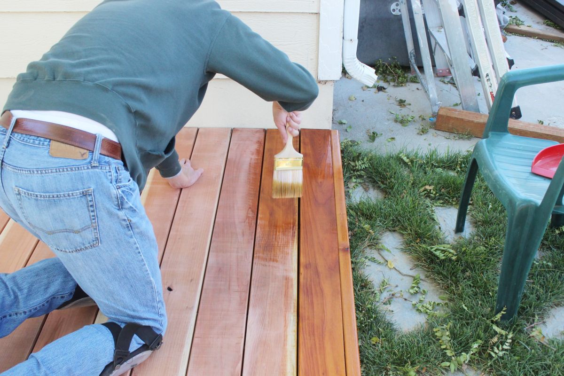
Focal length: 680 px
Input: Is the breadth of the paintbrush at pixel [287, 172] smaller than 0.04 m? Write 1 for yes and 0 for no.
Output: 0
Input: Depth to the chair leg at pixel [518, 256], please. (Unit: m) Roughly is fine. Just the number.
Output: 1.9
